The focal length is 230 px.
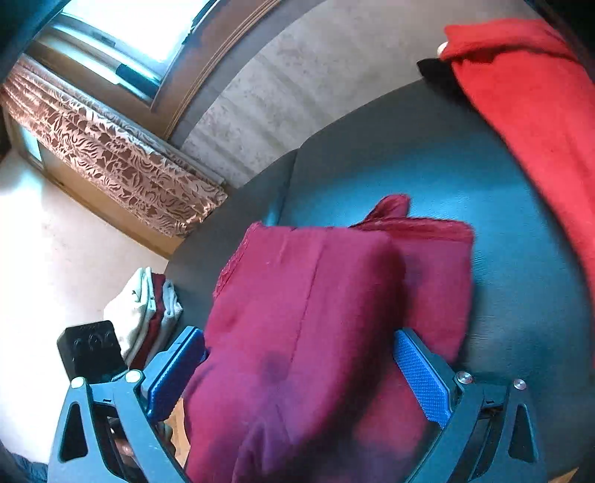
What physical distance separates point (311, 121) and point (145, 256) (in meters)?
1.816

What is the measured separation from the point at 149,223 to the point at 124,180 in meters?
0.252

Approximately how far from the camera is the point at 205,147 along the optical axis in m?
0.671

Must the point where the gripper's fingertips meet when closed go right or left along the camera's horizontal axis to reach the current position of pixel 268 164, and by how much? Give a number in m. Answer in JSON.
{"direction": "left", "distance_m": 0.105}

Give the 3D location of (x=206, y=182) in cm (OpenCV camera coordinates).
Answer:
(-31.2, -25.5, 69.8)

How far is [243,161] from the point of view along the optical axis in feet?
2.330

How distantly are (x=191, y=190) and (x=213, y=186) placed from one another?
78 millimetres

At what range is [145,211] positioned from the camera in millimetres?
778

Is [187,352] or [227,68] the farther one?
[227,68]

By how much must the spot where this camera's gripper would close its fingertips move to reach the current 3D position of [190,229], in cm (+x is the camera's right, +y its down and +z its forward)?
(-44.6, -15.7, 73.3)

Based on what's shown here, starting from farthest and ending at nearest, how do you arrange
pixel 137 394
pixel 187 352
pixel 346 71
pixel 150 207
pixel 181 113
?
pixel 150 207 → pixel 181 113 → pixel 346 71 → pixel 187 352 → pixel 137 394

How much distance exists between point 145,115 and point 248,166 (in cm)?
43.9

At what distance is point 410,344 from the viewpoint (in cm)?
9.1

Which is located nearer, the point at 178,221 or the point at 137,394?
the point at 137,394

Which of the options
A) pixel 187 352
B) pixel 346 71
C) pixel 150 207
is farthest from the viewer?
pixel 150 207

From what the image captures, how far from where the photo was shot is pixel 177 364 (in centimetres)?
8.0

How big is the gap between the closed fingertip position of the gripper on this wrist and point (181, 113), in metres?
0.751

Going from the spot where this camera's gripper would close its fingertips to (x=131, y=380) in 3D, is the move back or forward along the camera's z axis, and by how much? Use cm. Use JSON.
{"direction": "back", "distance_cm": 7.2}

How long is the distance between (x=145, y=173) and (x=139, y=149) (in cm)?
9.7

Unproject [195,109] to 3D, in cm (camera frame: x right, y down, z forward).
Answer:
(-31.7, -45.4, 53.9)

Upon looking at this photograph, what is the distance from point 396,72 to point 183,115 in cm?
62.5

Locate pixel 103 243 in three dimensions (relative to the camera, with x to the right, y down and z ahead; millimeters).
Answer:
(-1645, -125, 1399)

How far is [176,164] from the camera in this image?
24.89 inches

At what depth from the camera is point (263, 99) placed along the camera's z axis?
1.656 feet

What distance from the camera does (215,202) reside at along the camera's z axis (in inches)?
28.44

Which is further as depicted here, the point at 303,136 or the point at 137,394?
the point at 303,136

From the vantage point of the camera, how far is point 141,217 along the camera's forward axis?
31.77 inches
